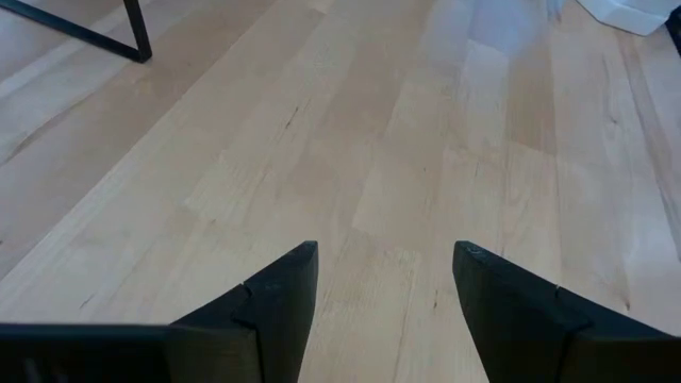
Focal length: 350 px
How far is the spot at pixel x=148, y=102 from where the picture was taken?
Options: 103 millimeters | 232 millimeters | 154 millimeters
232 millimeters
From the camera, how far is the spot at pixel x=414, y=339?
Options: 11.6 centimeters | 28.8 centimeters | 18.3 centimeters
18.3 centimeters
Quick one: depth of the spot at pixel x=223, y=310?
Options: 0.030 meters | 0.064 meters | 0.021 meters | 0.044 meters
0.064 meters
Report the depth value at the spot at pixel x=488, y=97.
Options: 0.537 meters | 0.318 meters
0.318 meters
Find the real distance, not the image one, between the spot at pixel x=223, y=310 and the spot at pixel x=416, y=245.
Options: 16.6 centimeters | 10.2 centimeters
16.6 centimeters
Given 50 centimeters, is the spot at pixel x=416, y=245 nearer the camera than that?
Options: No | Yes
Yes
